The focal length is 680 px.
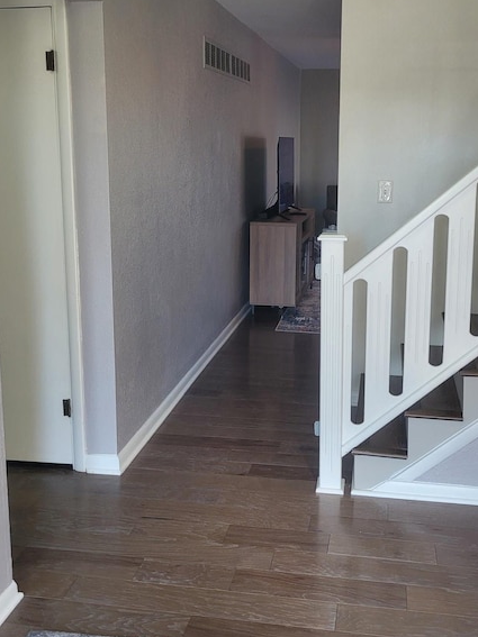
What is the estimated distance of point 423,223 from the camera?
2626mm

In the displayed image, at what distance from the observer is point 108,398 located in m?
3.09

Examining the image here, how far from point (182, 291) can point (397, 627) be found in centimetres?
229

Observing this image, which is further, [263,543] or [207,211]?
[207,211]

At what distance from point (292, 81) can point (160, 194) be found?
491cm

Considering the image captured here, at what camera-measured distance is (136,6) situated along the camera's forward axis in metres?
3.00

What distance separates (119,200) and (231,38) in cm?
238

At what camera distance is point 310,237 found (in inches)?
251

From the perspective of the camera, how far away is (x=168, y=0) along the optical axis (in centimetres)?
340

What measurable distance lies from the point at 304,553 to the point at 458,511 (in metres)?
0.69

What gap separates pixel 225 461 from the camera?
3.27m

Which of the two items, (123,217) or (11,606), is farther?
(123,217)

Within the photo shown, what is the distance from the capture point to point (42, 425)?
317cm

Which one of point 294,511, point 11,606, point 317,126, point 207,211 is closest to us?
point 11,606

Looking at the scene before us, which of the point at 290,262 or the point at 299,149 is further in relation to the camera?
the point at 299,149

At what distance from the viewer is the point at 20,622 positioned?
7.32 ft

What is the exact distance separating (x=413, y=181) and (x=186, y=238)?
1.41 metres

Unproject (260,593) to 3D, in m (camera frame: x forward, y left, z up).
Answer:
(2.34, -0.07, -0.90)

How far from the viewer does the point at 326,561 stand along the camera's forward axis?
250 cm

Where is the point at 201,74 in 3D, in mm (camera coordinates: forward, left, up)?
(4094, 230, 1502)

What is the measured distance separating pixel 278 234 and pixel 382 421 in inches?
114

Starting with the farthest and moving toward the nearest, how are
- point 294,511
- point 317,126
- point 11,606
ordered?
point 317,126, point 294,511, point 11,606

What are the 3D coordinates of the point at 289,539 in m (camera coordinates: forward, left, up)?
(2.64, -0.19, -0.83)
